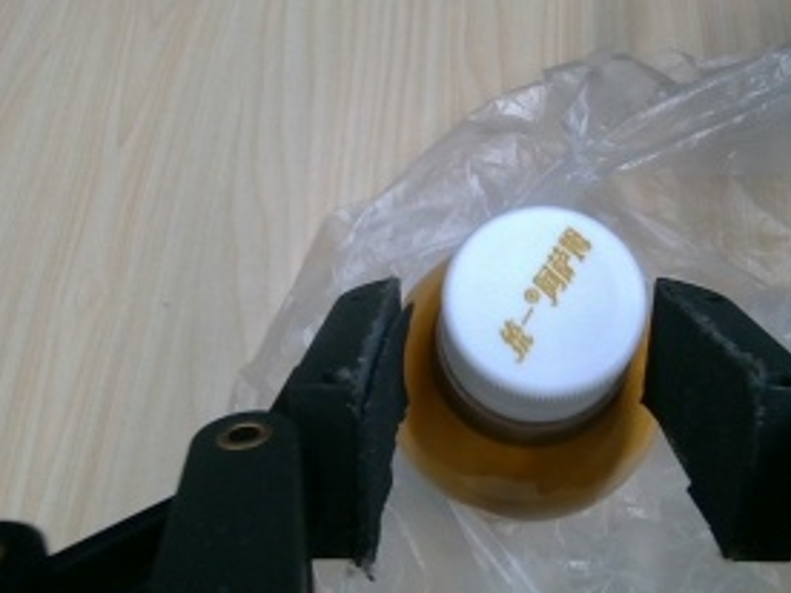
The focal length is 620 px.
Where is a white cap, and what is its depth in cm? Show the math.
Position in the image: (543, 319)
Opposite edges: (444, 283), (634, 346)
Apparent size = sqrt((634 - 444)**2 + (346 - 283)**2) = 200 px
Real size ~ 2.5 cm
Distance = focal length * real size / apparent size = 620 * 2.5 / 200 = 7.8 cm
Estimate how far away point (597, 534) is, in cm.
22.5
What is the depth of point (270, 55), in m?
0.312
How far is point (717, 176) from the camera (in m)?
0.281
